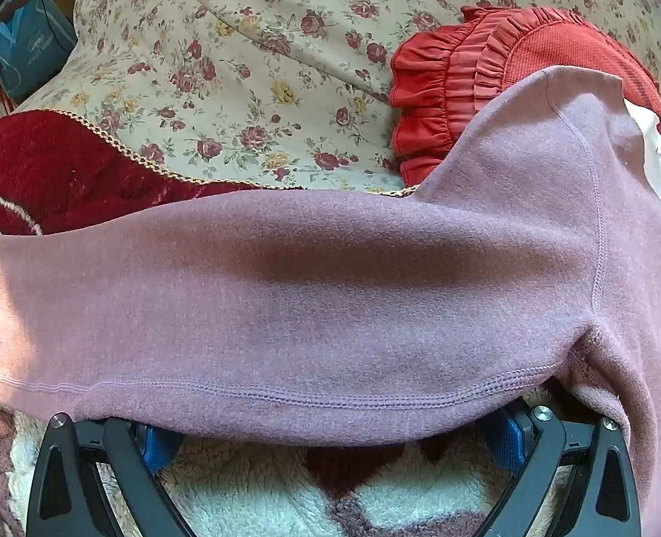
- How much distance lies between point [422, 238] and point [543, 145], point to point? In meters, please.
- 0.095 m
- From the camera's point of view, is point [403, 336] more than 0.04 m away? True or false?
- true
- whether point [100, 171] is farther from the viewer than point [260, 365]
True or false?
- true
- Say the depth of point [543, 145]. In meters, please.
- 0.106 m
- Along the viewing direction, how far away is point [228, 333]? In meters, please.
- 0.098 m
